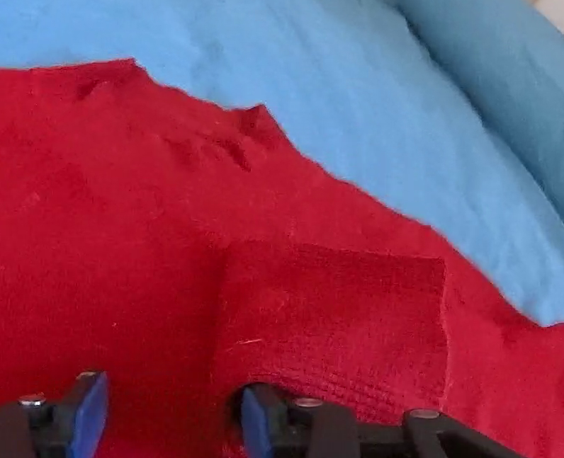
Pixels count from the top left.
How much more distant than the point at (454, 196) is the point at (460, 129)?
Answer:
About 16.6 cm.
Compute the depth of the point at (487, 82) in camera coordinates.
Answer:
About 72.9 cm.
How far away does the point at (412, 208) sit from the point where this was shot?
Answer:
About 36.4 cm.
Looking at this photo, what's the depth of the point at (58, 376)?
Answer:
About 13.4 cm.
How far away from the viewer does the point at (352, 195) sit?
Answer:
About 30.3 cm.
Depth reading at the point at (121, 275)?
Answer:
About 17.2 cm.
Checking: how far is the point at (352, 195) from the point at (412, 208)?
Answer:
About 8.0 cm.
